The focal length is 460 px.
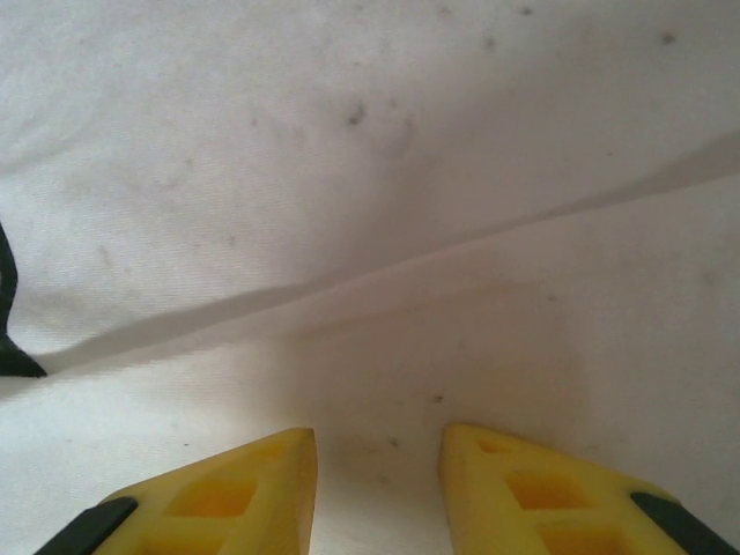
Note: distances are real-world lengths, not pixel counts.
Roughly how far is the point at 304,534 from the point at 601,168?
0.087 meters

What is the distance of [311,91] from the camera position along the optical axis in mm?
101

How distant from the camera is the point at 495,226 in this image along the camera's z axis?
0.091m

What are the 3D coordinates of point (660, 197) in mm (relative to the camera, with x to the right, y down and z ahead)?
(53, -16, 82)

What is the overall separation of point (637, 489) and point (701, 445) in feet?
0.089

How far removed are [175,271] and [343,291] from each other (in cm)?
4.5

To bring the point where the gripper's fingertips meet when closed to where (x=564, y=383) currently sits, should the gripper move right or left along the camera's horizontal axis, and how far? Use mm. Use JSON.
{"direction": "right", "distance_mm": 36}

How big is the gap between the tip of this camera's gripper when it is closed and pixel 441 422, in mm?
14

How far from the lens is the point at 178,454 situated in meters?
0.115

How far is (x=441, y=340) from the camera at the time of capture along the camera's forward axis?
95mm

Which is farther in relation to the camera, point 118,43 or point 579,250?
point 118,43

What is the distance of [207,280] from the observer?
0.110 metres

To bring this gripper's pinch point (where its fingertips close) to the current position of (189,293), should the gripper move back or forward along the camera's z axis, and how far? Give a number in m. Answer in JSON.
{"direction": "forward", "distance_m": 0.019}

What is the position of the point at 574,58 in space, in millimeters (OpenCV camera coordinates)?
(39, -42, 86)

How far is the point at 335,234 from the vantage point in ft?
0.330

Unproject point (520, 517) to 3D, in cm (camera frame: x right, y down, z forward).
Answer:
(1.9, 3.0, 5.8)

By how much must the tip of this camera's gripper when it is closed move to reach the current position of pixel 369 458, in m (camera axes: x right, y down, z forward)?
(-0.002, 0.004, 0.007)

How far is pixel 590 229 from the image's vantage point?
8.6 cm

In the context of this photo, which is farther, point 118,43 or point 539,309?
point 118,43

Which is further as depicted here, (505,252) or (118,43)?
(118,43)

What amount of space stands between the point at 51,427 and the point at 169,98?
0.095 metres

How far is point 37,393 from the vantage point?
12.7 centimetres

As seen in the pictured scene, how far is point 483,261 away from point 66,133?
114mm

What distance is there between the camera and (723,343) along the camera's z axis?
8.0 centimetres

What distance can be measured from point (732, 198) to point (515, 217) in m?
0.037
